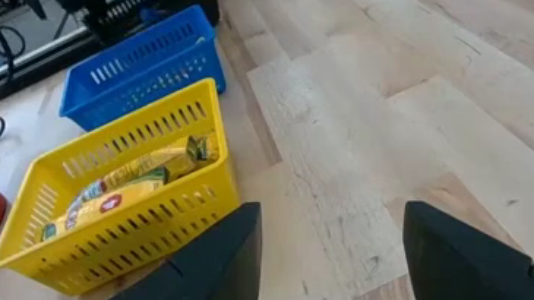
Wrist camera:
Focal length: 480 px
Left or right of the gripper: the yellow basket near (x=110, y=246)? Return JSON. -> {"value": "left"}
